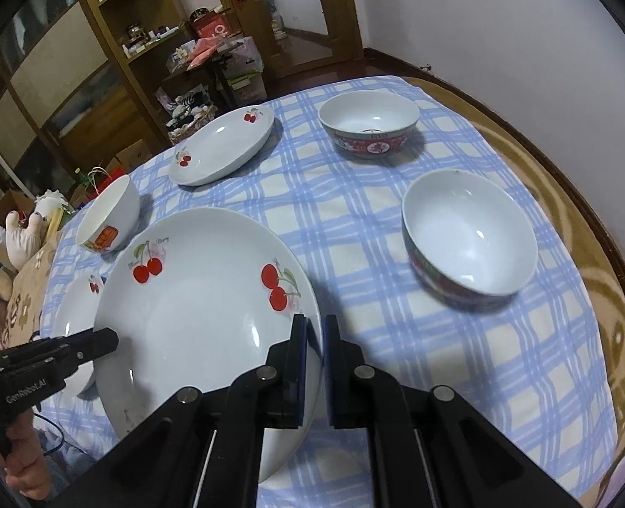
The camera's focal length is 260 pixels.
Camera distance of pixel <115, 351>?
14.9 cm
the camera and pixel <236, 345> less than 6 cm apart? Reply YES or NO.
NO
What depth does the camera see pixel <523, 340> at?
14.3 cm
Compare the depth of pixel <516, 167> and pixel <404, 359>. Which is farther?
Pixel <516, 167>
the depth at pixel <361, 439>?
13.9 cm
